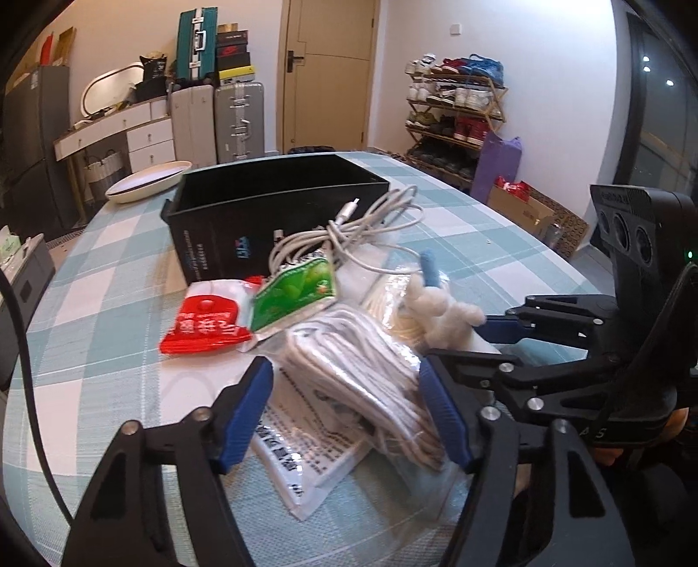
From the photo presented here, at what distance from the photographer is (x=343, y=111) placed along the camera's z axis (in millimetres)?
2173

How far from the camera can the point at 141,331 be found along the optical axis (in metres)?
0.16

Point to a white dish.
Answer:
(148, 181)

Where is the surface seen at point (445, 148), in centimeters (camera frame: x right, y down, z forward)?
(67.5, -97.5, 157.6)

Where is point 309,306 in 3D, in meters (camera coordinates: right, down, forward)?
(-0.022, 0.009, 0.148)

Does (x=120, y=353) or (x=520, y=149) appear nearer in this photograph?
(x=120, y=353)

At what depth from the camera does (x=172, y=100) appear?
3.707 ft

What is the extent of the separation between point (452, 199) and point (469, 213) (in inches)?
1.91

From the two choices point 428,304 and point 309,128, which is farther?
point 309,128

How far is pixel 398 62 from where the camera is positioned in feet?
5.63

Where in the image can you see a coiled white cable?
(361, 227)

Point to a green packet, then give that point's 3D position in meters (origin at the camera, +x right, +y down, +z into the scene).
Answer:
(297,292), at (-0.031, 0.002, 0.162)

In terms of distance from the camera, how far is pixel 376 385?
111 mm

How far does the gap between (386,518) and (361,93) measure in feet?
9.41

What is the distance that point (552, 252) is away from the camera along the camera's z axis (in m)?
0.32

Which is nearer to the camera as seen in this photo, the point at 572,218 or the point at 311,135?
the point at 572,218

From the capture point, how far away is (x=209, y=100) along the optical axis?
126.0 cm

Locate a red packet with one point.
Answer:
[205, 323]

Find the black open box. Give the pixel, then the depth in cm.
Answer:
[271,196], 17.4 cm

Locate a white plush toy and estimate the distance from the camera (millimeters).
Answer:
(436, 305), 138 millimeters

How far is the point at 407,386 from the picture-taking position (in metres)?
0.12

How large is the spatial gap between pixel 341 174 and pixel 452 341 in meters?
0.22

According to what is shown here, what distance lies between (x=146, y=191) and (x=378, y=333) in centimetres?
46.7
